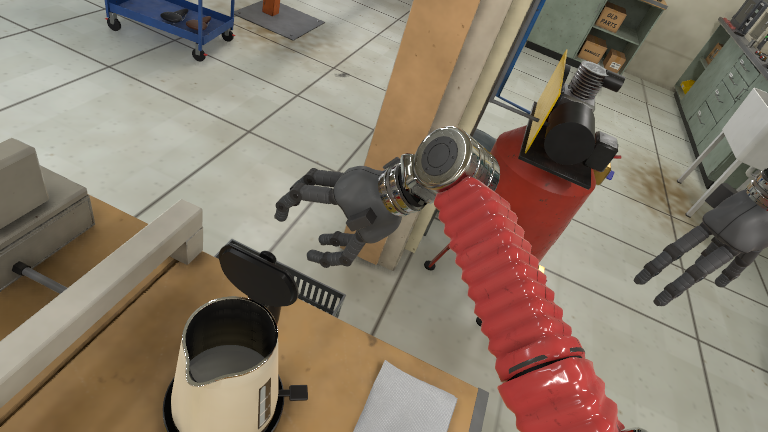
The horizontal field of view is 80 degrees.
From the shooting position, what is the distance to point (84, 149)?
2316 millimetres

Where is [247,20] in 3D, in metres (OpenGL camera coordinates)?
(-1.149, 1.645, -3.883)

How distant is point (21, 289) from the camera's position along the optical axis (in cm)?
79.0

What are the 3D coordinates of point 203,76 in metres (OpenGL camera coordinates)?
(-1.209, 0.934, -3.090)

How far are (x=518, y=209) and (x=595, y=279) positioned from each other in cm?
120.1

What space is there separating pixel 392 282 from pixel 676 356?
5.006 ft

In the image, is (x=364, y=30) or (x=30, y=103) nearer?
(x=30, y=103)

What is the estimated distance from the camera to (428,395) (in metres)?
0.84

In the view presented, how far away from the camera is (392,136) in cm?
180.3

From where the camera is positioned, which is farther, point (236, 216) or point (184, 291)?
point (236, 216)

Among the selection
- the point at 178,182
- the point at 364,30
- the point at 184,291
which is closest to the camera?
the point at 184,291

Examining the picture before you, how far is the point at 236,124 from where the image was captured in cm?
280.3

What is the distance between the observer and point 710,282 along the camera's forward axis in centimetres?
293.1

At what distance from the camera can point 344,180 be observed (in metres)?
0.54

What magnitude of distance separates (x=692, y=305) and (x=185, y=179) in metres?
2.94

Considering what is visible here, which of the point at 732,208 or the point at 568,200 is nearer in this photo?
the point at 732,208

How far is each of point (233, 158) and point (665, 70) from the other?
5337mm

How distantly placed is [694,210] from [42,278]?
12.847 ft

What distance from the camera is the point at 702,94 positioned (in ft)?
15.18

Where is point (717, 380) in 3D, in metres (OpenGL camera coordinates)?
(1.683, -0.830, -2.329)

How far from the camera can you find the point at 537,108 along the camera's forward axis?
6.050 ft

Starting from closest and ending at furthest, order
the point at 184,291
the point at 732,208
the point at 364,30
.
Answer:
the point at 732,208 → the point at 184,291 → the point at 364,30

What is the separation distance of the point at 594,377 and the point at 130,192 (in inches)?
90.55
